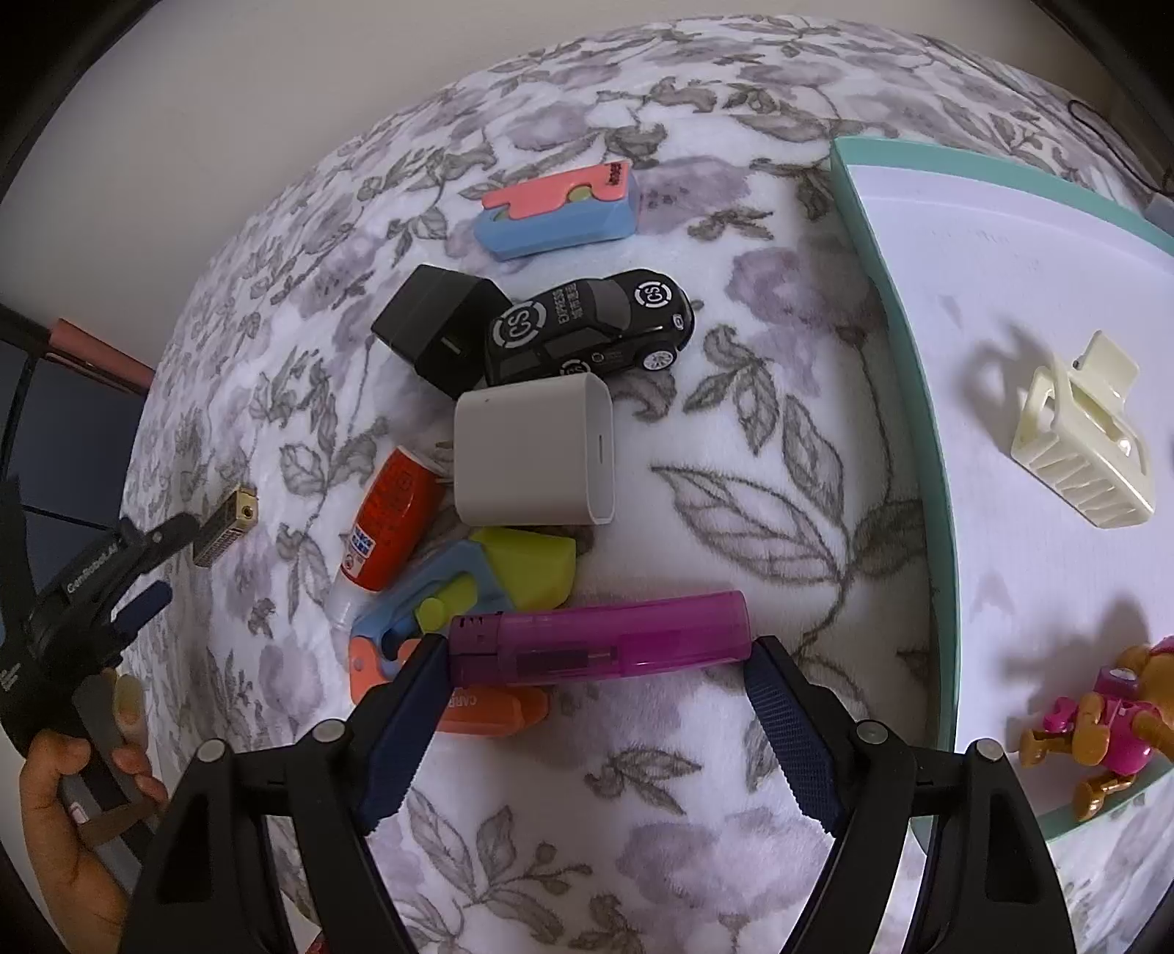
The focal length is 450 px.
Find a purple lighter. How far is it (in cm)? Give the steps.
Pixel: (598, 639)
Edges: (597, 606), (604, 679)
Size in the image = √((604 − 597)² + (679 − 606)²) = 73 px
True size ≈ 1.9 cm
Depth = focal length × true size ÷ size in the image = 450 × 1.9 ÷ 73 = 11.7 cm
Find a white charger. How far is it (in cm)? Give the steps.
Pixel: (532, 450)
Edges: (534, 379), (534, 525)
Size in the image = 525 − 379 = 146 px
True size ≈ 4.1 cm
Depth = focal length × true size ÷ size in the image = 450 × 4.1 ÷ 146 = 12.6 cm
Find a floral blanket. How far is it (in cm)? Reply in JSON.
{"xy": [734, 484], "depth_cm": 12.9}
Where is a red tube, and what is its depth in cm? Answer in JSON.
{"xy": [384, 514], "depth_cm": 14.9}
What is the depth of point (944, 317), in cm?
10.9
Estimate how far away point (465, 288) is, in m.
0.142
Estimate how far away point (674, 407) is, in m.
0.139
